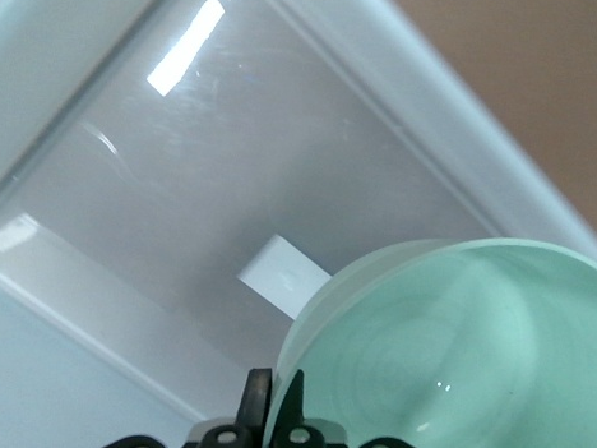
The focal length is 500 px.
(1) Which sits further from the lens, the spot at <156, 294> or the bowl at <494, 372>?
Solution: The spot at <156, 294> is farther.
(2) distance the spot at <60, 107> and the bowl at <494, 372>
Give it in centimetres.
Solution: 22.9 cm
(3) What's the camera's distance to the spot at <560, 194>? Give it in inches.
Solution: It's roughly 11.1 in from the lens.
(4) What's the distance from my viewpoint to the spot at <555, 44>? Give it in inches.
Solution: Estimated at 10.1 in.
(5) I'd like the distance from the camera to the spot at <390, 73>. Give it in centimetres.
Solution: Approximately 25.3 cm.
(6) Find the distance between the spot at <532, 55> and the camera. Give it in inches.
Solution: It's roughly 10.1 in from the lens.
